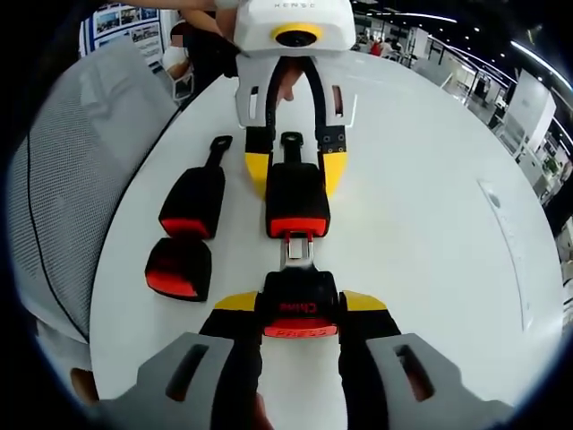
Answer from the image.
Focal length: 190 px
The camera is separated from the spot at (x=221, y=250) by 16 cm.
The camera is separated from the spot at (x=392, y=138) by 27 cm.
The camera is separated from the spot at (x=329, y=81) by 12 cm.
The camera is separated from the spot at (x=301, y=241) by 15 cm.
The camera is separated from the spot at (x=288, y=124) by 27 cm.
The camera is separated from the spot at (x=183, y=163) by 22 cm.
